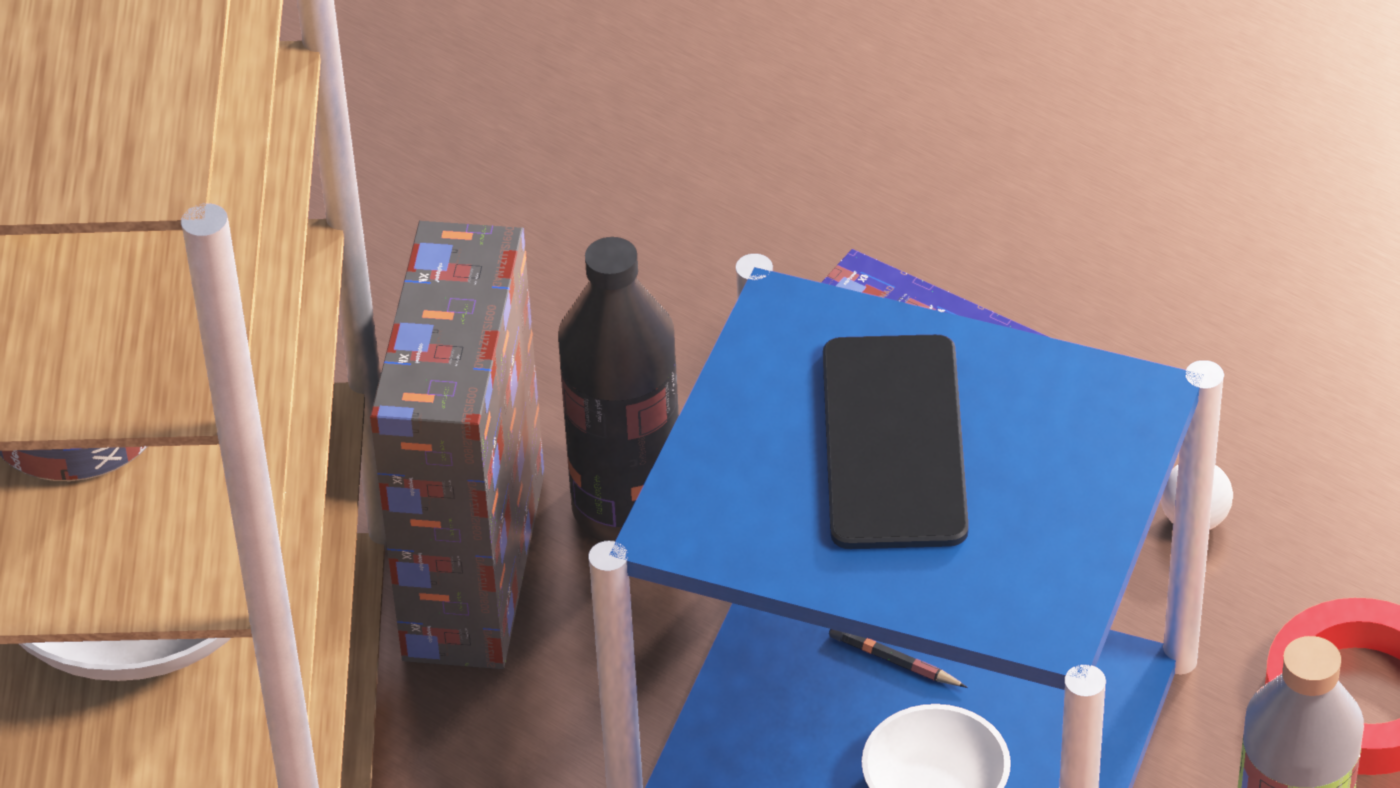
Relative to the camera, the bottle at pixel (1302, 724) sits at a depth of 2.15 m.
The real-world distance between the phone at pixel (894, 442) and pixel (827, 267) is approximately 0.46 m.
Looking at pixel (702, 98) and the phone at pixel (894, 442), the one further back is pixel (702, 98).
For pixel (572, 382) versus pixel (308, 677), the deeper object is pixel (572, 382).
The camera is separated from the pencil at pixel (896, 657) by 2.35 m.
